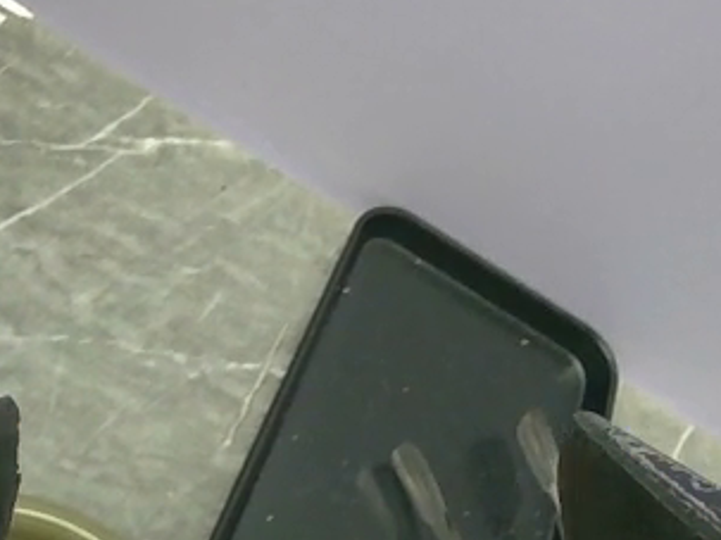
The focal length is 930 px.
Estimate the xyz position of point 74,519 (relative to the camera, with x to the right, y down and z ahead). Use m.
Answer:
(-0.082, 0.072, 0.261)

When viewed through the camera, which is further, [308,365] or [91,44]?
[91,44]

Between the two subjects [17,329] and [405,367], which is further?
[405,367]

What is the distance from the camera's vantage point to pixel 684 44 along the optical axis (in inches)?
22.31

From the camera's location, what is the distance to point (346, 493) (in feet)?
1.97

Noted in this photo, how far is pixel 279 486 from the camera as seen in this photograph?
581 mm

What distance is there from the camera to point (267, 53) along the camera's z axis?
657 mm

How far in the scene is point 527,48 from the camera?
23.55 inches

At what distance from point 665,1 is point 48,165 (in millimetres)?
401

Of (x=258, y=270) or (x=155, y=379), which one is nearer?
(x=155, y=379)

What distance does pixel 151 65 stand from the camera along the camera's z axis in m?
0.69

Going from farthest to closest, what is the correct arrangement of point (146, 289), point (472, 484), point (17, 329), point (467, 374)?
1. point (467, 374)
2. point (472, 484)
3. point (146, 289)
4. point (17, 329)

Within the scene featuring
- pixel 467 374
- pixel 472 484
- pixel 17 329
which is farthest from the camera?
pixel 467 374

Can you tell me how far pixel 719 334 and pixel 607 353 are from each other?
84 millimetres

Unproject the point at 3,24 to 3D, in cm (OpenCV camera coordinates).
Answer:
(-25.6, -17.5, 66.4)

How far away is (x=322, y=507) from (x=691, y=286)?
0.32 meters

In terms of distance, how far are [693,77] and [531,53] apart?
9.9cm

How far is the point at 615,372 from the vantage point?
2.428ft

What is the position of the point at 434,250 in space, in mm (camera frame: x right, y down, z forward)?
(56, -14, 723)

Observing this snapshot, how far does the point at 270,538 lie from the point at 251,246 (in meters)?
0.21

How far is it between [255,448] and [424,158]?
0.802 ft

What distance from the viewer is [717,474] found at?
2.528ft

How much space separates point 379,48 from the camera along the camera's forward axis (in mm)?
629
